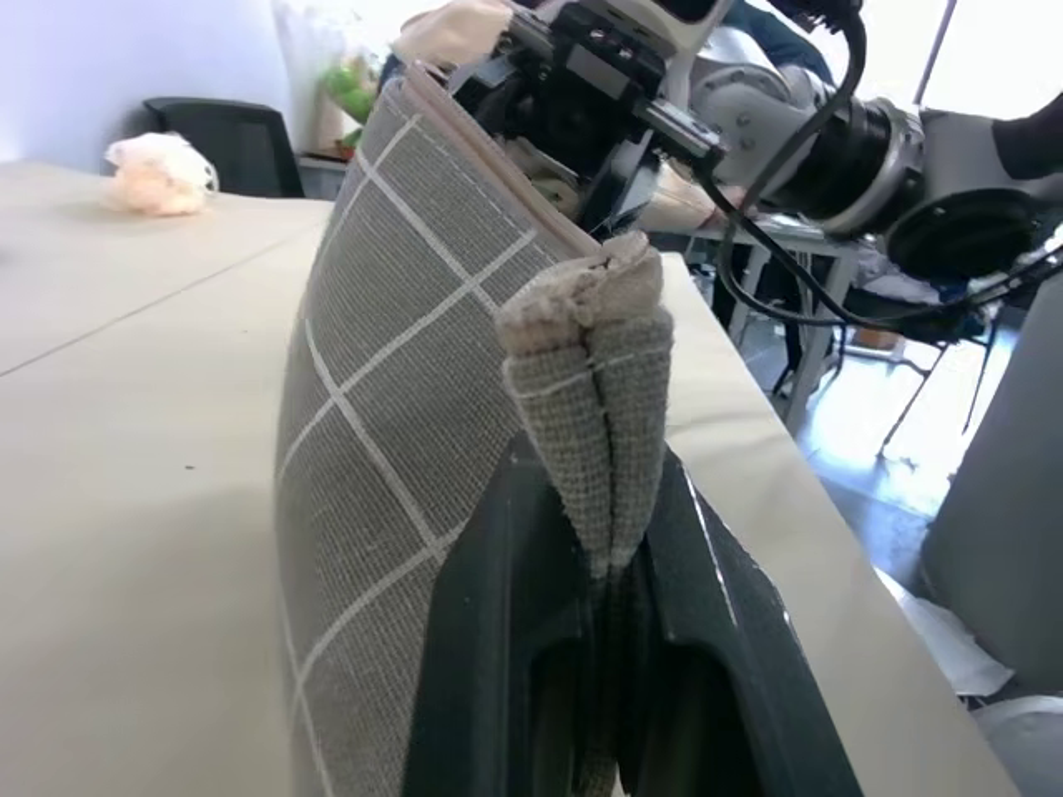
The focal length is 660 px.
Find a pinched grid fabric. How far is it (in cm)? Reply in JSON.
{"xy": [401, 422], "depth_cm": 13.1}
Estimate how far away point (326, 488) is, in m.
0.139
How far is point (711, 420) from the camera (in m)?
0.353
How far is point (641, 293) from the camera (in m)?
0.061
